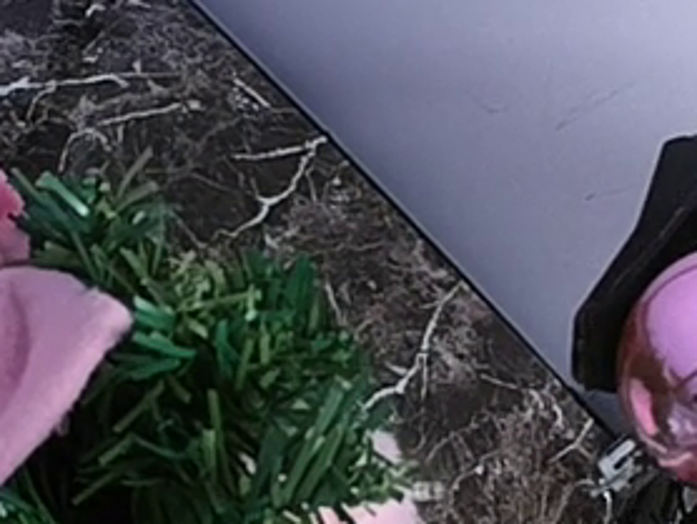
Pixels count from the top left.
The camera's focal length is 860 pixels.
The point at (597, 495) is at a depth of 672 mm.
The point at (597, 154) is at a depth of 720 mm.
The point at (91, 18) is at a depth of 669 mm.
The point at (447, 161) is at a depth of 793 mm.
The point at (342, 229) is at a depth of 688 mm.
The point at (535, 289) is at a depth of 798 mm.
